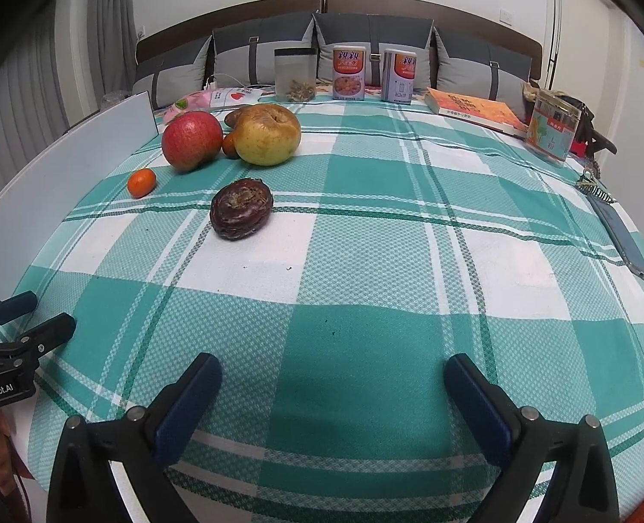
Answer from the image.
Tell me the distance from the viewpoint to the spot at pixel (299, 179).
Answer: 21.7 cm.
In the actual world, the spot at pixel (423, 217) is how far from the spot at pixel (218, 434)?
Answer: 18.0 cm.
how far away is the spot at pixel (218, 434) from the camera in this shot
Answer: 8.5 cm.
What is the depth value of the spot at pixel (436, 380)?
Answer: 9.8 cm.
